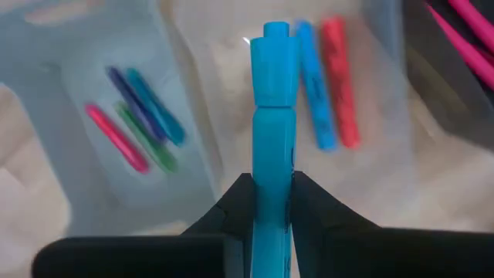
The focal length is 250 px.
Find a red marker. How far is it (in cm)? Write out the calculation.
Position in the image: (333, 37)
Opposite edges: (331, 18), (348, 148)
Size in pixels = √((348 − 331)² + (148 − 18)²) = 131 px
True size ≈ 11.9 cm
Depth = focal length × true size / size in pixels = 250 × 11.9 / 131 = 22.7 cm
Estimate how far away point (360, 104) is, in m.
0.248
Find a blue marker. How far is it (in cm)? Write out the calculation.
Position in the image: (312, 76)
Opposite edges: (301, 21), (329, 150)
Size in pixels = √((329 − 301)² + (150 − 21)²) = 132 px
True size ≈ 12.0 cm
Depth = focal length × true size / size in pixels = 250 × 12.0 / 132 = 22.7 cm
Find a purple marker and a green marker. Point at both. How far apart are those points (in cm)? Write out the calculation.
Purple marker: pixel (141, 113), depth ≈ 24.8 cm
Green marker: pixel (158, 151), depth ≈ 26.1 cm
Gap across the image ≈ 4.1 cm
Depth gap = 26.1 − 24.8 = 1.3 cm
Distance = √(gap across the image² + depth gap²) = √(4.1² + 1.3²) = 4.3 cm
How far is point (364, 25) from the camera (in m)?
0.230
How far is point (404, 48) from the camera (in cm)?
23.4
